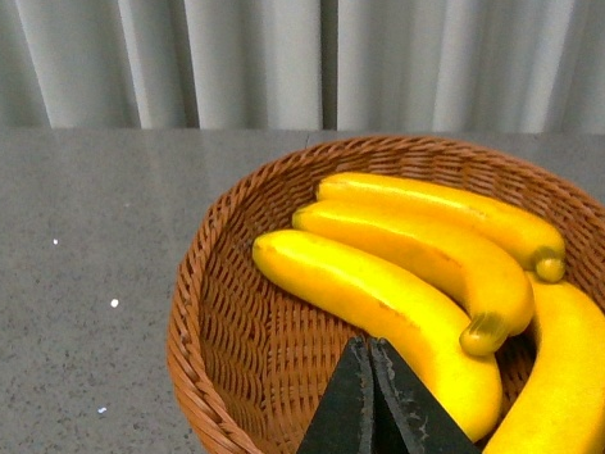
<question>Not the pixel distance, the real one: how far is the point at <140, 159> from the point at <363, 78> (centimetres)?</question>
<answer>27.5 centimetres</answer>
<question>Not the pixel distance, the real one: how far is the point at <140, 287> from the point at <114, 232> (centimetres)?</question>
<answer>8.7 centimetres</answer>
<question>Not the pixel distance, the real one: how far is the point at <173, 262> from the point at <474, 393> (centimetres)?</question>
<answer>24.8 centimetres</answer>
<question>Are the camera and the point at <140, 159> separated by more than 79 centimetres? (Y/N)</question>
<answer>N</answer>
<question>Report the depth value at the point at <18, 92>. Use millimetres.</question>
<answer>671 millimetres</answer>
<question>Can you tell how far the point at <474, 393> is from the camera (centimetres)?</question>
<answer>22.3 centimetres</answer>
